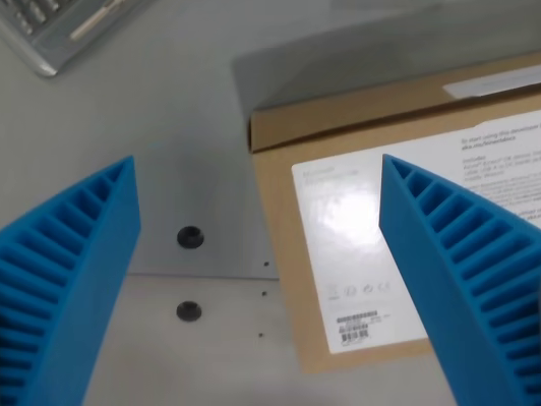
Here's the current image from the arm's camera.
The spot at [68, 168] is 0.0 inches above the table.
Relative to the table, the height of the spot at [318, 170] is 2.4 inches.
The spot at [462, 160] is 2.5 inches above the table.
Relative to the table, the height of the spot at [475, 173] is 2.5 inches.
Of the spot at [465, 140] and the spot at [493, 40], the spot at [493, 40] is lower.
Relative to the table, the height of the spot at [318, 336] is 2.5 inches.
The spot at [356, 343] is 2.5 inches above the table.
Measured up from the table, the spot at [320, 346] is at 2.5 inches.
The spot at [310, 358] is 2.5 inches above the table.
